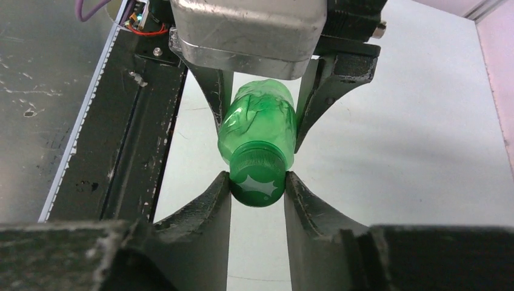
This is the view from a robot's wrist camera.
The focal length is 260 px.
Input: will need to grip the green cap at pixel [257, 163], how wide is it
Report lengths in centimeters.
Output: 2.8 cm
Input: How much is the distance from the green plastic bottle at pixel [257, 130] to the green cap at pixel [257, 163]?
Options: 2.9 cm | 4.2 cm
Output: 4.2 cm
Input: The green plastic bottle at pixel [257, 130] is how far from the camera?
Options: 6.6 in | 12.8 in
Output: 6.6 in
